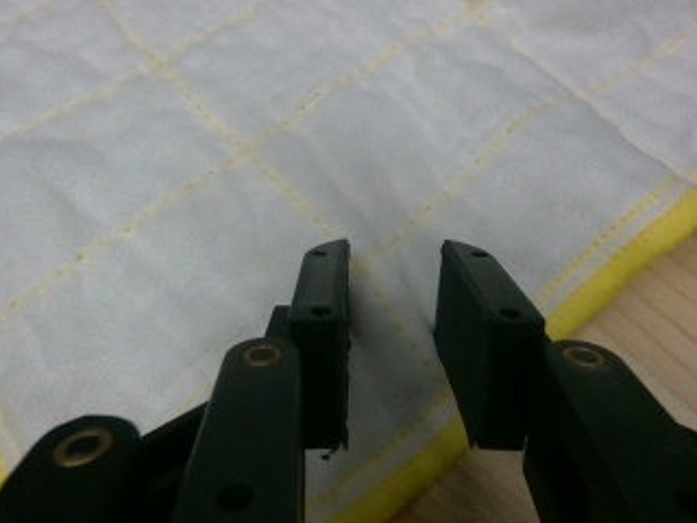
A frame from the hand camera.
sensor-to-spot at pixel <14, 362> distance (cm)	9.8
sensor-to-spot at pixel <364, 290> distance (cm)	10.6
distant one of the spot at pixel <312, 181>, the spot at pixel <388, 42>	spot at pixel <388, 42>
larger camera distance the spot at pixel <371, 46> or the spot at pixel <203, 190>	spot at pixel <371, 46>
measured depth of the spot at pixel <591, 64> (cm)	15.3
